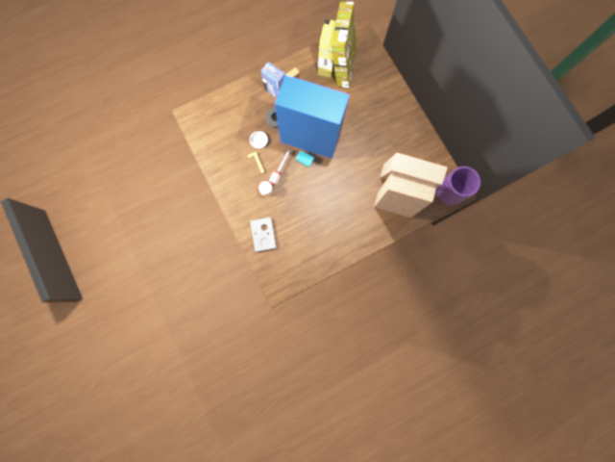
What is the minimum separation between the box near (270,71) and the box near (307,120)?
About 7.2 cm
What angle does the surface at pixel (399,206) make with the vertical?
About 0°
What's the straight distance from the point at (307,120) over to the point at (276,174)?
About 24.0 cm
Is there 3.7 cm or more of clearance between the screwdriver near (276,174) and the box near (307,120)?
Nope
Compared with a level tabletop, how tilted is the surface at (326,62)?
About 89°
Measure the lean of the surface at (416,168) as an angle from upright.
About 77°
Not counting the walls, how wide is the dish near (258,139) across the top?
About 5.2 cm
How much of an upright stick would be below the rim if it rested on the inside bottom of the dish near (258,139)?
About 0.7 cm
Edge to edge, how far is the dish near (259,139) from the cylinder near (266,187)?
About 12.5 cm
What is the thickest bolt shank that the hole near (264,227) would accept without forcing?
About 2.3 cm
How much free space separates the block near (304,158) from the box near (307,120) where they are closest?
About 1.3 cm
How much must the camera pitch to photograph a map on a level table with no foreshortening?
About 10°
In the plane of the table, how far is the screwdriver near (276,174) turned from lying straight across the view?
About 64°
